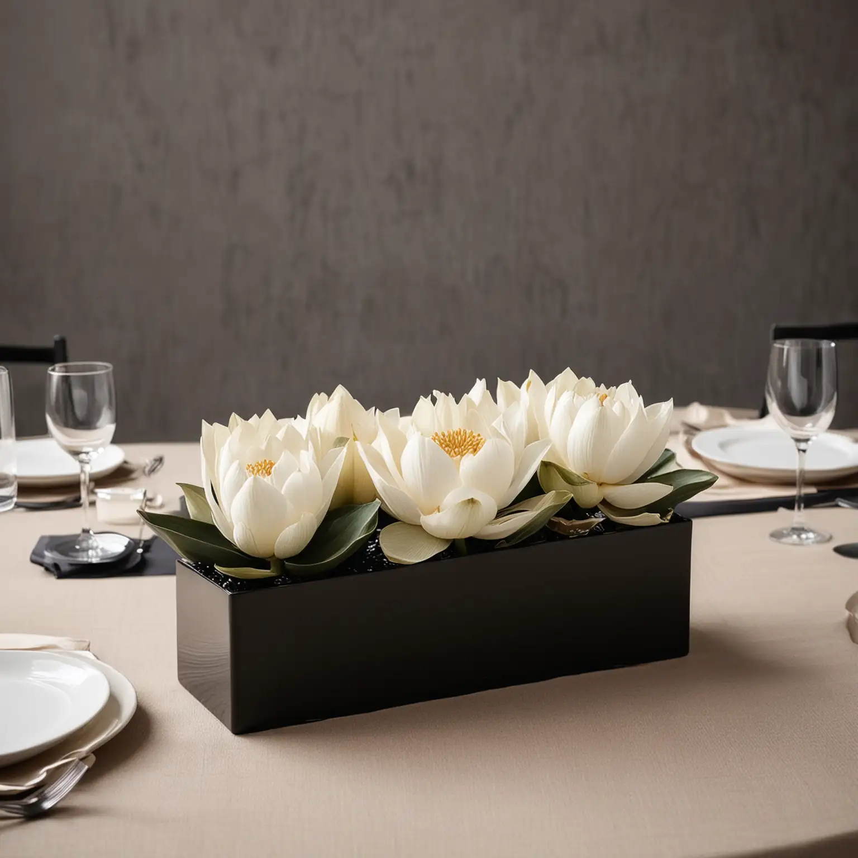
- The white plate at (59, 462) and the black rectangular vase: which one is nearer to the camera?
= black rectangular vase
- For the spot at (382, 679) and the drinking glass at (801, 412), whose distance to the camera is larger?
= drinking glass at (801, 412)
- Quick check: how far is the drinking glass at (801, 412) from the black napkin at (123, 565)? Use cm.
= 70
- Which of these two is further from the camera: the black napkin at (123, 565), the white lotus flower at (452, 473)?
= black napkin
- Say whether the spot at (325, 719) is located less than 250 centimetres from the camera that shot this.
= Yes.
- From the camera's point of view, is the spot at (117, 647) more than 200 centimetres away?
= No.
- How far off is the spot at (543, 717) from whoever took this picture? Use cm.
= 137
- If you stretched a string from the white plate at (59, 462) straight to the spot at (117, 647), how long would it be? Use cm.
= 58
